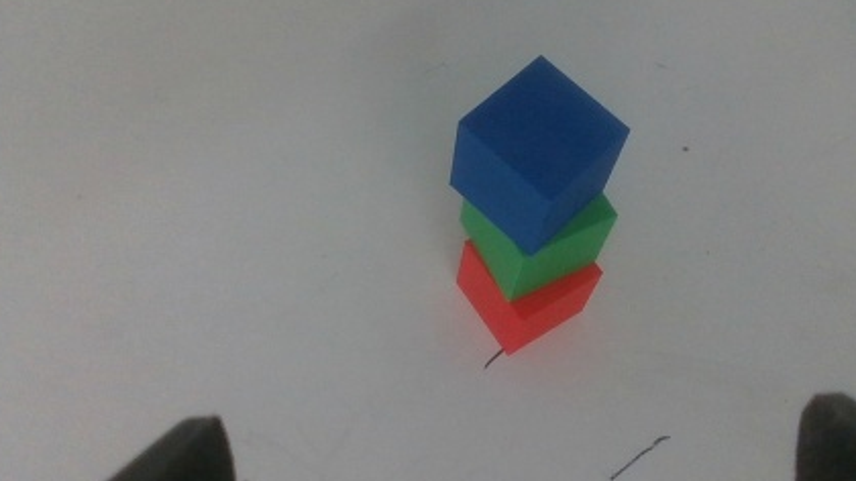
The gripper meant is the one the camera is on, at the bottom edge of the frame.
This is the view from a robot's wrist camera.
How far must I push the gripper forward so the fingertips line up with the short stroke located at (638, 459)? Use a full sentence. The approach-axis offset between the TCP and the short stroke located at (638, 459) is 11.3 inches.
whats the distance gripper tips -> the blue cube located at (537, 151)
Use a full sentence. The distance from the fingertips to the blue cube located at (537, 151) is 9.8 inches.
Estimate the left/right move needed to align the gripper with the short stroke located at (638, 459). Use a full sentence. In the left-right direction, the short stroke located at (638, 459) is displaced from the claw by 2.7 inches to the right.
